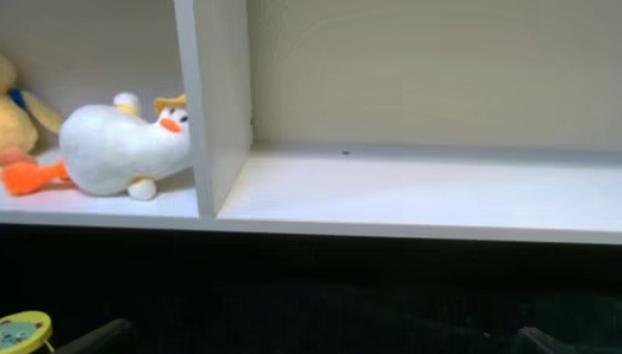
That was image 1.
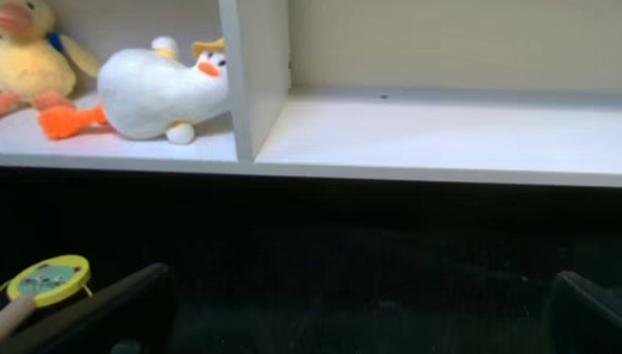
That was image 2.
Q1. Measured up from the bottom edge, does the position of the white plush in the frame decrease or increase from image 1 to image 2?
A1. Increase.

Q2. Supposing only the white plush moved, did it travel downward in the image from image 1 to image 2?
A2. No.

